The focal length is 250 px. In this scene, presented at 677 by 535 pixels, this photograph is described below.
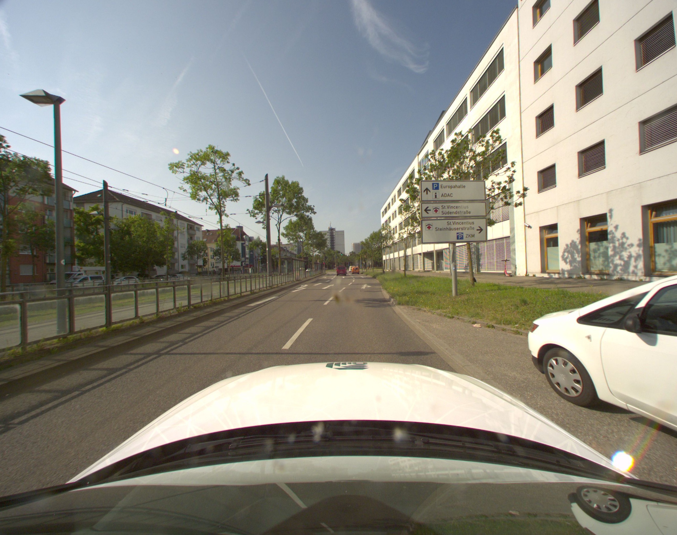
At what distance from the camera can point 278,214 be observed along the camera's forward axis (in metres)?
24.3

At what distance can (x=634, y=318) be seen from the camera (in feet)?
7.00

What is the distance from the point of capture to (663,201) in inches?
392

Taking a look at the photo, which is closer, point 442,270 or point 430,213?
point 430,213

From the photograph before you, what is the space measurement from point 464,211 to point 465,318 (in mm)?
5204

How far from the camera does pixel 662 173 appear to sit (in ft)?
32.5

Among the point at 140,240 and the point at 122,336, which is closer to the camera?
the point at 122,336

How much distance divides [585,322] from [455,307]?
19.0ft

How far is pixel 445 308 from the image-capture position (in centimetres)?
873

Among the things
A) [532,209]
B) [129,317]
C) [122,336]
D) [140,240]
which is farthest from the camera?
[140,240]

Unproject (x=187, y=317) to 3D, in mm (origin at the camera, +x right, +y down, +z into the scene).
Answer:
(-4550, 1471, 7389)

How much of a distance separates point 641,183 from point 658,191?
72 centimetres

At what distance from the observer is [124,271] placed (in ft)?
142

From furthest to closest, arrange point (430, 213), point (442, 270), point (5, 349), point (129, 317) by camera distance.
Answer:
point (442, 270) > point (430, 213) > point (129, 317) > point (5, 349)

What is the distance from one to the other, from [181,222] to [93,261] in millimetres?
21202

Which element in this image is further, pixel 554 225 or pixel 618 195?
pixel 554 225

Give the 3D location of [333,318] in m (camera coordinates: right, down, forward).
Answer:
(-0.29, 1.60, 7.80)

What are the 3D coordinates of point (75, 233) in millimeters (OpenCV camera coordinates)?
(-39015, -4718, 36938)

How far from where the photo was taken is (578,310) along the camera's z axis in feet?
8.54

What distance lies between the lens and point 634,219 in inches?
431

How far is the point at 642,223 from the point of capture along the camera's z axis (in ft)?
35.1

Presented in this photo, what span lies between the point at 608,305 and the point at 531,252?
58.4ft

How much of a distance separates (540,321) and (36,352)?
736 cm
